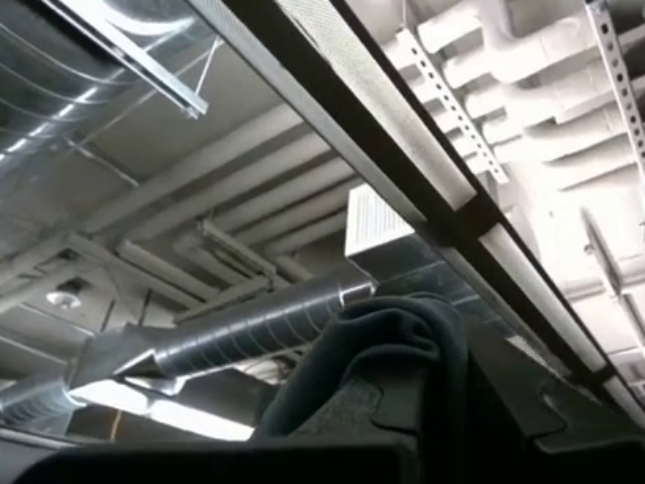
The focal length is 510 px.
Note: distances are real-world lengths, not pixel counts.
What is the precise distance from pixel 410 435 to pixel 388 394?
1.1cm

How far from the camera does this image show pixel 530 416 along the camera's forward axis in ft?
0.19

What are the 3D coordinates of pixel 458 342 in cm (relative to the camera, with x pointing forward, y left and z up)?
(8.5, -2.3, -1.7)

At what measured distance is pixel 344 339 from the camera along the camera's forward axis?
0.09 metres

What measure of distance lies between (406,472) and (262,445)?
1.0 cm

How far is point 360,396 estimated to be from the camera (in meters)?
0.07

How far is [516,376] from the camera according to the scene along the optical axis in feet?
0.23

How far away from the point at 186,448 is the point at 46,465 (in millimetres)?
10

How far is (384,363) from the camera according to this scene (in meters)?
0.08

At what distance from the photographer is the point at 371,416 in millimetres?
62

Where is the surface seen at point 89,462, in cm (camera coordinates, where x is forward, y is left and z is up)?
(3.8, 1.6, -1.5)

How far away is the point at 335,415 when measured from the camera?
0.06 meters

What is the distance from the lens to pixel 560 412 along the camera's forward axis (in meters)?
0.06

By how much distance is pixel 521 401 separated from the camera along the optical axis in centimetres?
6.3

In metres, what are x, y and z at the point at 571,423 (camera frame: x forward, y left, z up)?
(0.057, -0.030, -0.022)
